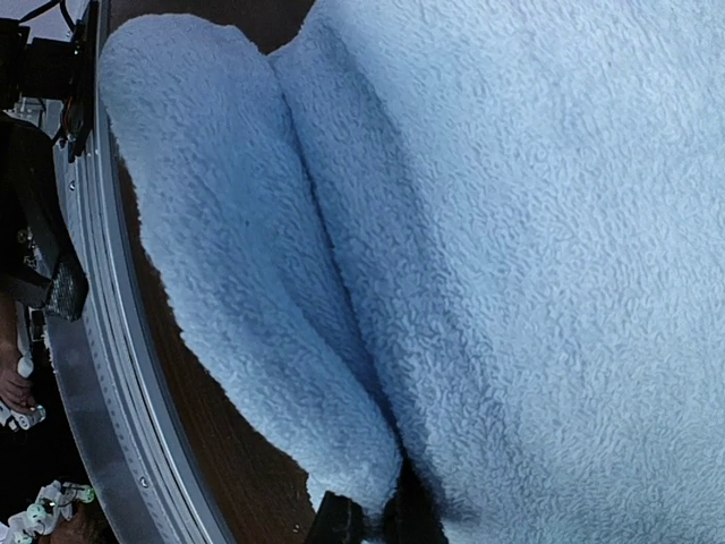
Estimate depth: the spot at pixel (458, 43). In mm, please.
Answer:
74 millimeters
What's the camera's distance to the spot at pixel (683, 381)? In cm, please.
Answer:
5.8 centimeters
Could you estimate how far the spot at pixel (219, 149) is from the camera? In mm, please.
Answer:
75 millimeters
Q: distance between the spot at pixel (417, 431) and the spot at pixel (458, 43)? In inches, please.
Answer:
3.5 inches
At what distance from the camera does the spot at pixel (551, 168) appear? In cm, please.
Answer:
7.1 centimeters
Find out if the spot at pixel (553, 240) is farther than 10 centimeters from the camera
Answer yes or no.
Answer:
no
